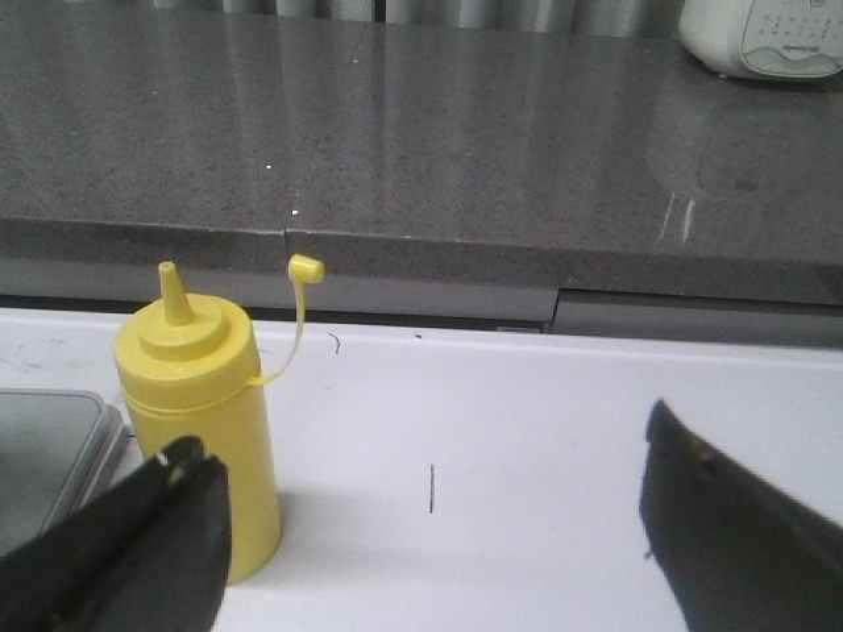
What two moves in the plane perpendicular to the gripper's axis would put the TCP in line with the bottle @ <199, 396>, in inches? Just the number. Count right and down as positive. [-3.9, 2.6]
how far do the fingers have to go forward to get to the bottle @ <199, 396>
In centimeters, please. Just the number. 15.0
